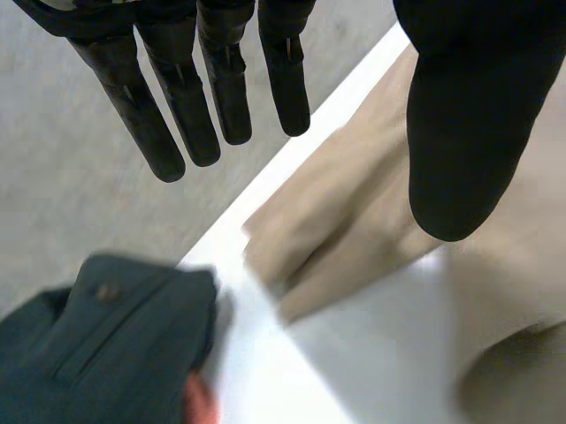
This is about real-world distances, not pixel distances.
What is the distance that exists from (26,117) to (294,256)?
0.489 metres

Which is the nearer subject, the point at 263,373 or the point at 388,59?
the point at 263,373

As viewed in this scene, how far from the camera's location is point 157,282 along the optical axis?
0.282 metres

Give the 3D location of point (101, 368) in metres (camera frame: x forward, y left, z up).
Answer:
(0.206, 0.109, -0.092)

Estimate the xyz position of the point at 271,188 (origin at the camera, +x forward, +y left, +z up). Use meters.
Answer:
(0.534, 0.020, 0.041)

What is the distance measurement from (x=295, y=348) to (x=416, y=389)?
0.321ft

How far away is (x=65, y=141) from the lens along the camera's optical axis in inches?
20.93

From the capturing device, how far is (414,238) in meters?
0.235

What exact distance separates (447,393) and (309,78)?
60.4 centimetres

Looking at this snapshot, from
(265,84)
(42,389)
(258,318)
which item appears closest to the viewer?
(42,389)

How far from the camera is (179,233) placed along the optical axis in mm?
619

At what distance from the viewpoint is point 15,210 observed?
1.720ft

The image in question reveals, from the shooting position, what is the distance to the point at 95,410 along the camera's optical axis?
0.189m

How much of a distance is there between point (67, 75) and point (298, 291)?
0.497 metres

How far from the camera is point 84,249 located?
1.865ft

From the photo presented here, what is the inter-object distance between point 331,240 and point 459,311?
4.42 inches

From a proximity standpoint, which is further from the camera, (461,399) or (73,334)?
(73,334)

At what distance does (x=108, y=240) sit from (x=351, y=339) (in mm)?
495

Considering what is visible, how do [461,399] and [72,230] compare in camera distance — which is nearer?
[461,399]

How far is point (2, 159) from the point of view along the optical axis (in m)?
0.507

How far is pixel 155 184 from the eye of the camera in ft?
1.935

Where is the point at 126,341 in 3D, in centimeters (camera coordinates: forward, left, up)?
(22.6, 10.3, -8.3)

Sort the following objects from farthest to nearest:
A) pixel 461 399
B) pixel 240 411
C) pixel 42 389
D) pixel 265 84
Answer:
1. pixel 265 84
2. pixel 240 411
3. pixel 42 389
4. pixel 461 399
